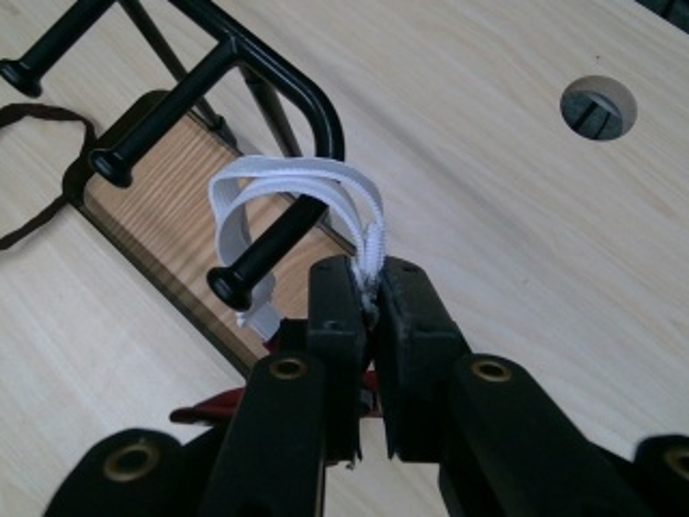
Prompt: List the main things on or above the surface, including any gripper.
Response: Black pegged rack with wooden base, white strap, dark brown strap, dark red item, black gripper

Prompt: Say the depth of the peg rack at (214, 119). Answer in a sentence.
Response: The photo places the peg rack at (214, 119) at a depth of 29.0 cm.

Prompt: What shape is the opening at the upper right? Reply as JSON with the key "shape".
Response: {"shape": "round"}

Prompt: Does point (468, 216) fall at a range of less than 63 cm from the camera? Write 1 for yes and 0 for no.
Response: 1

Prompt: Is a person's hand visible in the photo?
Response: No, no hand is visible.

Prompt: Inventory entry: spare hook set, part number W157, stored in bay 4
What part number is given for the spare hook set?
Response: W157

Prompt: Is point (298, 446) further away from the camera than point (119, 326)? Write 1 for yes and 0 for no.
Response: 0

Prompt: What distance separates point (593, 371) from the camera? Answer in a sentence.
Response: By my estimate, point (593, 371) is 29.0 cm from the camera.

